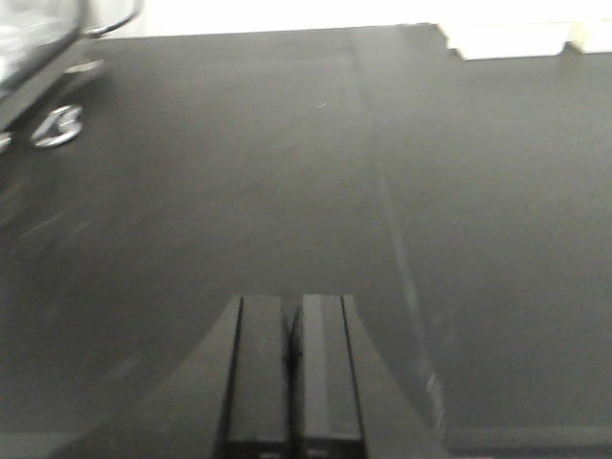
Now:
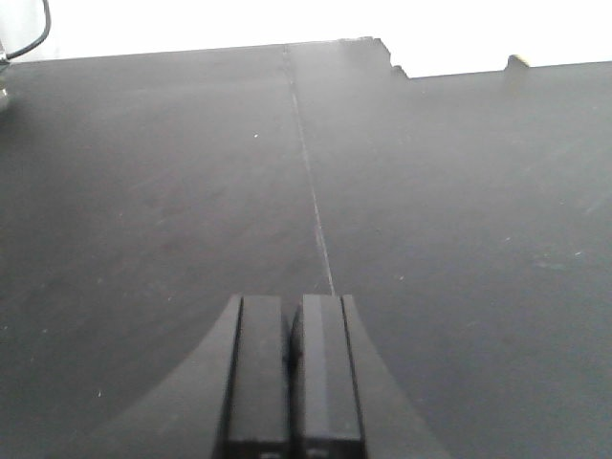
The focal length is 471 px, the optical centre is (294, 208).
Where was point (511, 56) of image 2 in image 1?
[565, 43]
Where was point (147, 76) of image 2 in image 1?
[221, 53]
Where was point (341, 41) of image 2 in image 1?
[400, 26]
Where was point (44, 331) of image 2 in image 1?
[154, 242]
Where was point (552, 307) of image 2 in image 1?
[586, 249]
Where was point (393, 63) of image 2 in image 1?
[449, 46]
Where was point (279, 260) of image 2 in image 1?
[344, 203]
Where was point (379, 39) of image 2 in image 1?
[436, 25]
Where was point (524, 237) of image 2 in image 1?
[566, 195]
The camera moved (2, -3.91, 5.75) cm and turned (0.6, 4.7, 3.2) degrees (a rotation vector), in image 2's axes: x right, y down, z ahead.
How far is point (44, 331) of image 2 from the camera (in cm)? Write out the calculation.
Match in image 1: (154, 242)
Lens distortion: small
Without the rotation = (154, 242) rotated by (-0.6, -4.7, -3.2) degrees = (113, 257)
Parallax in y = 257 - 331 = -74 px
Pixels from centre = 257 - 208 = 49 px
Depth = (focal length * move down - pixels from centre * move ahead) / parallax = (471 * (-3.91) - 49 * 5.75) / (-74) = (-1841.61 - 281.75) / (-74) = -2123.36 / (-74) = 28.7 cm
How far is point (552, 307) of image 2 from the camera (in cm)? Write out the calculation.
Match in image 1: (586, 249)
Lens distortion: small
Without the rotation = (586, 249) rotated by (-0.6, -4.7, -3.2) degrees = (537, 237)
Parallax in y = 237 - 307 = -70 px
Pixels from centre = 237 - 208 = 29 px
Depth = (focal length * move down - pixels from centre * move ahead) / parallax = (471 * (-3.91) - 29 * 5.75) / (-70) = (-1841.61 - 166.75) / (-70) = -2008.36 / (-70) = 28.7 cm
